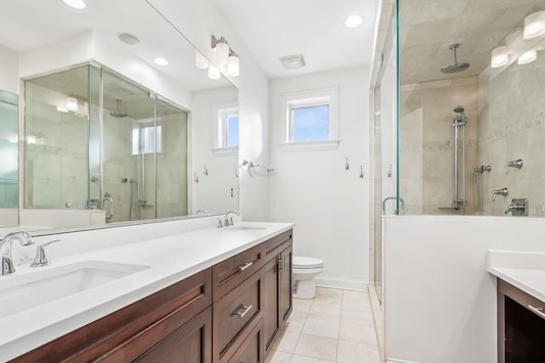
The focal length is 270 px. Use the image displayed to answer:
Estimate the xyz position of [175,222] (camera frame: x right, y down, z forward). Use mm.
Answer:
(-639, 270, 1760)

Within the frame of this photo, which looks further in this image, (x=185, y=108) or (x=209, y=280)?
(x=185, y=108)

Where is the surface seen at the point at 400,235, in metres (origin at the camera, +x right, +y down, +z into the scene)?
(0.76, 0.33, 1.66)

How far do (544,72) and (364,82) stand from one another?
1.52 meters

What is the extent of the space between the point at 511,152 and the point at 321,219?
1.80 metres

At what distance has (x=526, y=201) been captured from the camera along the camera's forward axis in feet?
6.54

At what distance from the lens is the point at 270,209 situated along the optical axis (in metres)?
3.46

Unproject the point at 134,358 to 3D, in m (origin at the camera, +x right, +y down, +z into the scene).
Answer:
(-0.35, 0.45, 0.67)

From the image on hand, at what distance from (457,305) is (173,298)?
157 cm

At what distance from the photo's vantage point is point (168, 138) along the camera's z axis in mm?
1772

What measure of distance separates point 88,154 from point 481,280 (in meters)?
2.11

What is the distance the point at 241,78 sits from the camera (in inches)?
108

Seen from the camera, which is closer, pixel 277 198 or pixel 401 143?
pixel 401 143

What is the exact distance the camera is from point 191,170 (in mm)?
2013

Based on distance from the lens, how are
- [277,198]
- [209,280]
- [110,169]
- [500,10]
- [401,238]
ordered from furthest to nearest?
[277,198] > [500,10] > [401,238] > [110,169] > [209,280]

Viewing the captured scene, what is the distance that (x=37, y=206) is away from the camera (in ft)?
3.29

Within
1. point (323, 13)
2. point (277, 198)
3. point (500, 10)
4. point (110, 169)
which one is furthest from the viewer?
point (277, 198)

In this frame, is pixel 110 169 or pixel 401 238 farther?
pixel 401 238

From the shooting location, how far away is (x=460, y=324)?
155cm

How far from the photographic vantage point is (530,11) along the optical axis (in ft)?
6.45

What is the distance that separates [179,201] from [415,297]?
5.24 ft

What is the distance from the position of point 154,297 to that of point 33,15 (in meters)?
1.12

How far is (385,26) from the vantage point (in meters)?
2.09
